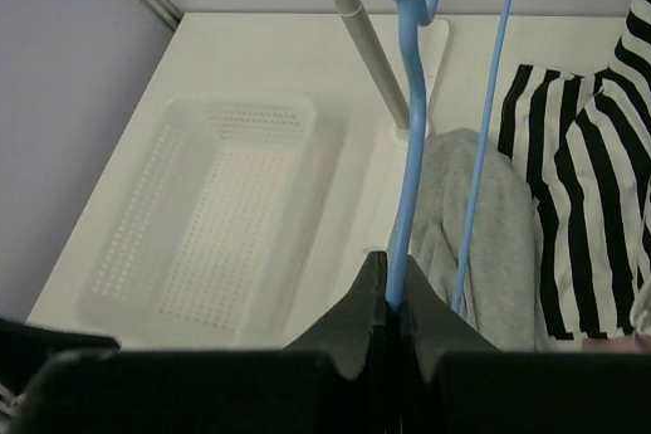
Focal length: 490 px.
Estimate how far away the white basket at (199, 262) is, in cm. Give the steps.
Real size ≈ 26.0 cm
Edges: (128, 188), (308, 250)
Size in pixels = √((308 − 128)² + (250 − 188)²) = 190 px
Distance from the camera = focal length × real size ÷ size in pixels = 490 × 26.0 ÷ 190 = 67.1 cm
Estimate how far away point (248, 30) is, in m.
0.867
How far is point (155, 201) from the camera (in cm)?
69.0
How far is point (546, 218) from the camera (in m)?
0.553
